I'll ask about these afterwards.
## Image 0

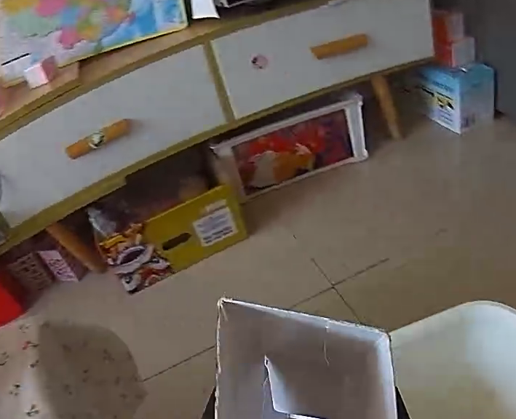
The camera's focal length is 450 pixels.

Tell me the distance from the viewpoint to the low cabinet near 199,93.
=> Around 0.808 m.
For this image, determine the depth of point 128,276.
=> 0.840 m or so.
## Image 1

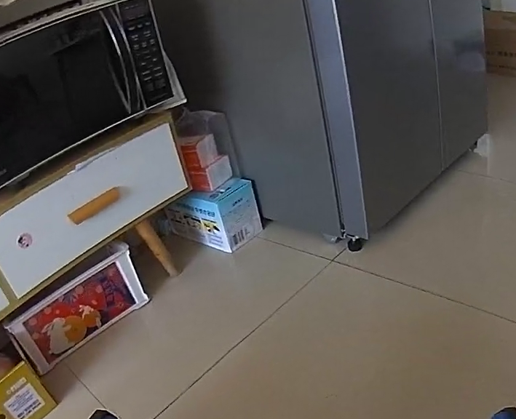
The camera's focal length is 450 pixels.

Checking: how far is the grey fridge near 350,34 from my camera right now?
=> The grey fridge near 350,34 sits about 0.824 m away.
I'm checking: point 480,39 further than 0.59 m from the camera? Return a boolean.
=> True
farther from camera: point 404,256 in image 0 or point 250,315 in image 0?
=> That would be point 404,256 in image 0.
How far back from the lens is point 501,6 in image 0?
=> 0.849 m, roughly.
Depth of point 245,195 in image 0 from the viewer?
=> It's roughly 1.005 m from the lens.
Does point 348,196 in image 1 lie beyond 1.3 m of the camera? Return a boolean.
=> False
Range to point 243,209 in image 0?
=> I'd estimate 0.980 m.
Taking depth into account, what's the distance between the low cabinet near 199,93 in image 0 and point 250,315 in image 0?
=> About 0.752 m, straight-line.
